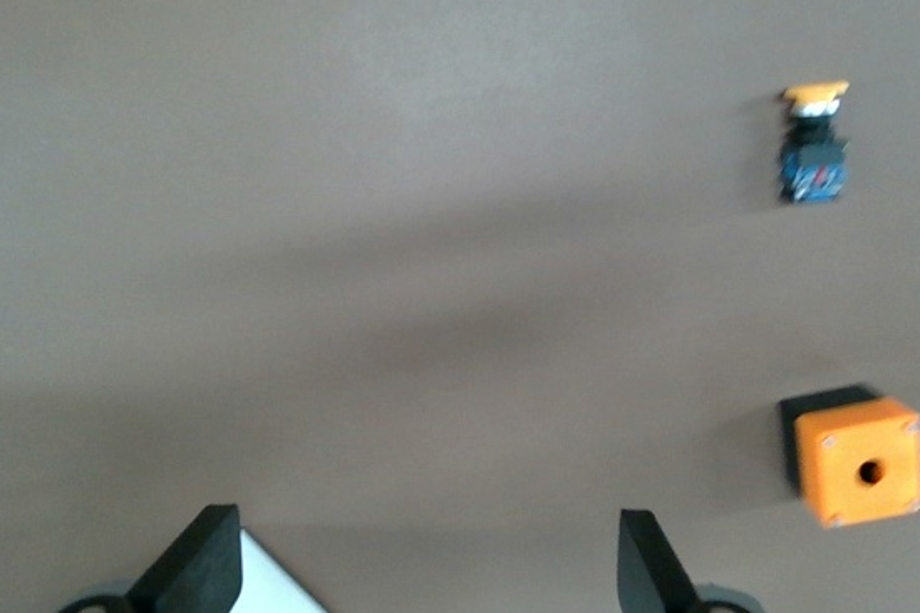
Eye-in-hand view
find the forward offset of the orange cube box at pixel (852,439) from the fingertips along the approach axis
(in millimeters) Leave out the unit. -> 289
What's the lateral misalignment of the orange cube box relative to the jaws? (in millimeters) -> right 282
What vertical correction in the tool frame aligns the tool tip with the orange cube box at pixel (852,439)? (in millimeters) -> down 82
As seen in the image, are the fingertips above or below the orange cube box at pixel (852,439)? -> below
